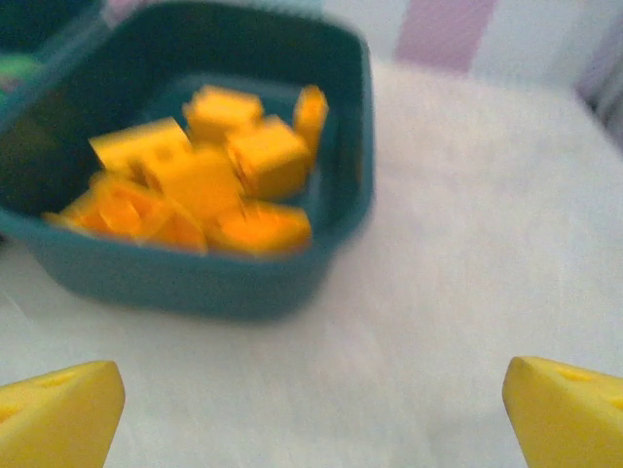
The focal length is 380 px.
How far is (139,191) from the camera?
173 millimetres

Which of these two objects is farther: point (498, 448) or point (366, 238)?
point (366, 238)

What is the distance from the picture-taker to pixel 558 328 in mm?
205

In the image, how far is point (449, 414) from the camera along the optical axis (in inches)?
6.60

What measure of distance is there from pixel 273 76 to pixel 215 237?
190 millimetres

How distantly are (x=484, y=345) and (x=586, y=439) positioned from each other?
0.13 meters

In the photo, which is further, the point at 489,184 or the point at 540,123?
the point at 540,123

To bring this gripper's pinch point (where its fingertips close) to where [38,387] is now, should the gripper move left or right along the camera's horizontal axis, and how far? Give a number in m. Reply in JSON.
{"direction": "left", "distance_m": 0.055}

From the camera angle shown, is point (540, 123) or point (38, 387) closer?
point (38, 387)

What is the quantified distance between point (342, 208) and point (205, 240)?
0.228 feet

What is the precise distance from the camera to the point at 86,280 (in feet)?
0.51

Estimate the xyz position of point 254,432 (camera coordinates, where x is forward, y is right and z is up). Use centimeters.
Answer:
(15.3, -2.1, -7.9)

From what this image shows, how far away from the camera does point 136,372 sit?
0.16 metres

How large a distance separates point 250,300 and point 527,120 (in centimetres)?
33.6

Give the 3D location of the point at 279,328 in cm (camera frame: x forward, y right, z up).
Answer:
(18.5, -1.3, -4.5)

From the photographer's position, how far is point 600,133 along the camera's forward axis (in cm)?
36.1

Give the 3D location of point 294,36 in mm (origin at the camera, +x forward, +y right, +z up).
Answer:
(293, -10, 153)

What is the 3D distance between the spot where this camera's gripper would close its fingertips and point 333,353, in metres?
0.09

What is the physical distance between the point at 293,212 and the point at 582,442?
0.18 m

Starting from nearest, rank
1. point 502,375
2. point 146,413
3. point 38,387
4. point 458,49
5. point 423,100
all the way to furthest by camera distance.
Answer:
point 38,387 → point 146,413 → point 502,375 → point 423,100 → point 458,49

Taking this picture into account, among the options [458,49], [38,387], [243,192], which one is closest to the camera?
[38,387]

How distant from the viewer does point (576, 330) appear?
206 millimetres

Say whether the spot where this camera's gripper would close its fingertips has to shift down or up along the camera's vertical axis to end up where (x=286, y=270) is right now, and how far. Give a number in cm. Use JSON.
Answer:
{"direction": "up", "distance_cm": 2.3}

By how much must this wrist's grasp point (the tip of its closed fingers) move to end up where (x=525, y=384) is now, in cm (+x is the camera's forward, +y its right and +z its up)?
(-0.8, 4.8, 0.2)

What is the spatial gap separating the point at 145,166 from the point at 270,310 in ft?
0.33

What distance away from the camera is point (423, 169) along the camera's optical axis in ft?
0.94

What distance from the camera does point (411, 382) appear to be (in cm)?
17.5
